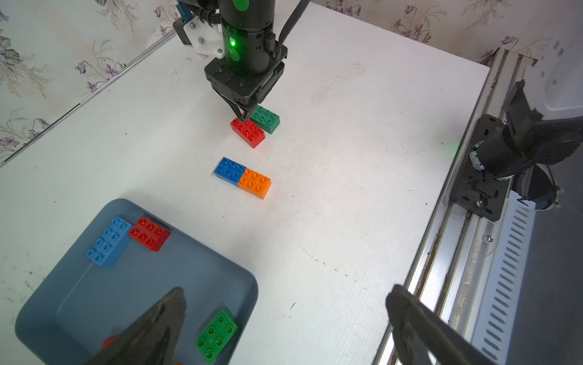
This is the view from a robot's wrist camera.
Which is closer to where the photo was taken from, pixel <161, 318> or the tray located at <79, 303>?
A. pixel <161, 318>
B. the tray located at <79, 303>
A
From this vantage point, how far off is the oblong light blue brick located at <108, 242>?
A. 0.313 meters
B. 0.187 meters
A
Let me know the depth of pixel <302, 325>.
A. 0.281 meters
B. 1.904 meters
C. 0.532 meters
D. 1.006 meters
A
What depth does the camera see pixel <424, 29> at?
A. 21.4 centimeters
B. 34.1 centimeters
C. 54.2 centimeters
C
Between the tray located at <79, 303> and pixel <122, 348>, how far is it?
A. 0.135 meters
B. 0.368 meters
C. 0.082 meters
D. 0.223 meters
B
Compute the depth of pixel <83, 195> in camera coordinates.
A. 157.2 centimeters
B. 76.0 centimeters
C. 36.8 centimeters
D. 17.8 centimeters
C
